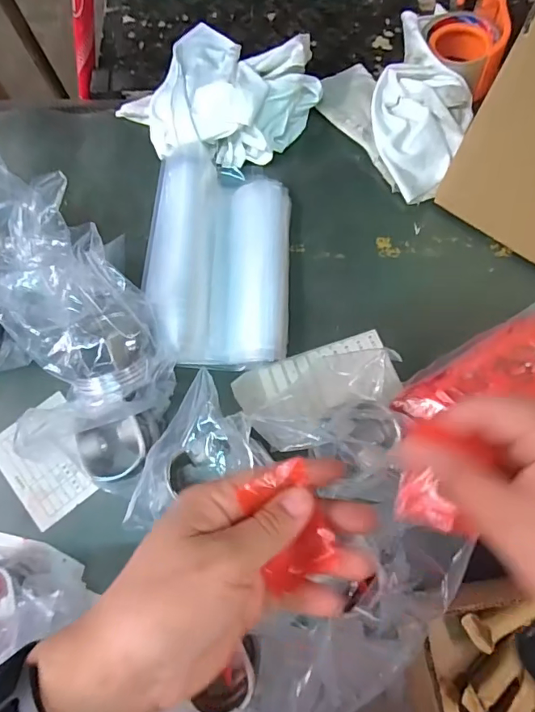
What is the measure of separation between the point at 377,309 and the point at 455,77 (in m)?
0.267

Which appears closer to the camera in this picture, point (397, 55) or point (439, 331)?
point (439, 331)

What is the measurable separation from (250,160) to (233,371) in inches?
9.66

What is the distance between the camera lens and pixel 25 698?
176 millimetres

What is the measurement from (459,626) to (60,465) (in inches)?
14.95

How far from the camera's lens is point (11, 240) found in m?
0.371

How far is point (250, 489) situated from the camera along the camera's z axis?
0.785 feet

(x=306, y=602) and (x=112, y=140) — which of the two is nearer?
(x=306, y=602)

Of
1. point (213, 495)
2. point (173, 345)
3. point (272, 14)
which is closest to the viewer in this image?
point (213, 495)

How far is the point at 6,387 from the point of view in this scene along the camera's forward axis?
46.2 centimetres

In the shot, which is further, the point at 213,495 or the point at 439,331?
the point at 439,331

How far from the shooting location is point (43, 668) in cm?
18.3

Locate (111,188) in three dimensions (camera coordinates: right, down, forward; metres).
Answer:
(-0.181, -0.196, 0.539)

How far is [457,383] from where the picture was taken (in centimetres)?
40.1

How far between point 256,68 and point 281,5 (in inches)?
7.15

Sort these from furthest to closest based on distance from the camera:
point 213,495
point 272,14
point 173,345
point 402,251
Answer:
point 272,14 → point 402,251 → point 173,345 → point 213,495

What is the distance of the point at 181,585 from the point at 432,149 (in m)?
0.493

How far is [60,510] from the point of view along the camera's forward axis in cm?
42.9

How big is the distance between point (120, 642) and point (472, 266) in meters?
0.458

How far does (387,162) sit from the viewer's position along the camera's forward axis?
19.64 inches

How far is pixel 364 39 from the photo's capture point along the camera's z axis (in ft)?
1.910

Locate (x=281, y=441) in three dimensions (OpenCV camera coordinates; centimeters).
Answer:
(1.0, 6.2, 33.8)

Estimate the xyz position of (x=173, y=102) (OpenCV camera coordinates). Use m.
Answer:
(-0.103, -0.278, 0.507)
